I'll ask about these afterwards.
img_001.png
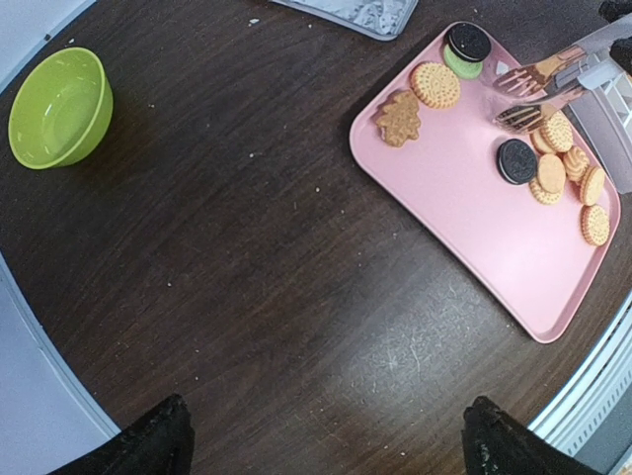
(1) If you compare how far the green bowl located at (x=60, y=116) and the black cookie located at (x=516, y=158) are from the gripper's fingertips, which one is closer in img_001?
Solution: black cookie
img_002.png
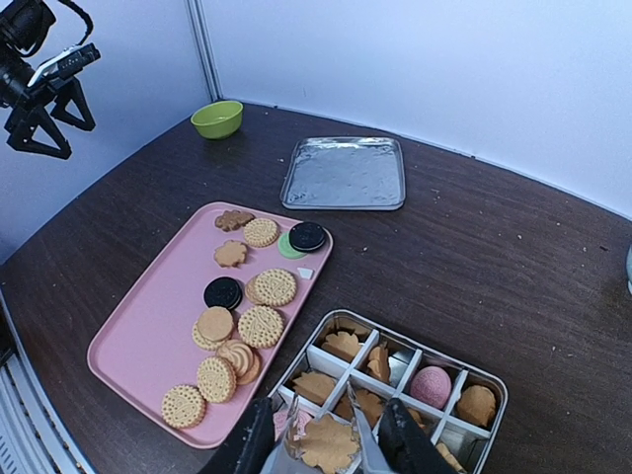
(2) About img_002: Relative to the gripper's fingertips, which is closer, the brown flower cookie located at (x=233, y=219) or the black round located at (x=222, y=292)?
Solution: black round
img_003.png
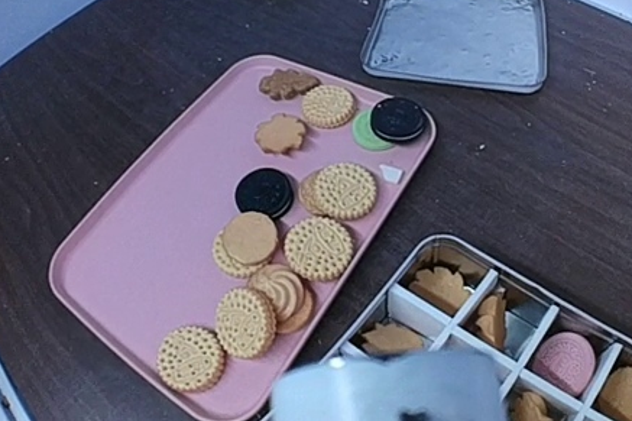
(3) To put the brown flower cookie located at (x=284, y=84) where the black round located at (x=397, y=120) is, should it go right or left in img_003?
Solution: right
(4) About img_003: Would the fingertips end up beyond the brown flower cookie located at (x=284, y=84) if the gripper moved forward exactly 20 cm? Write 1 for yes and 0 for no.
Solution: 0
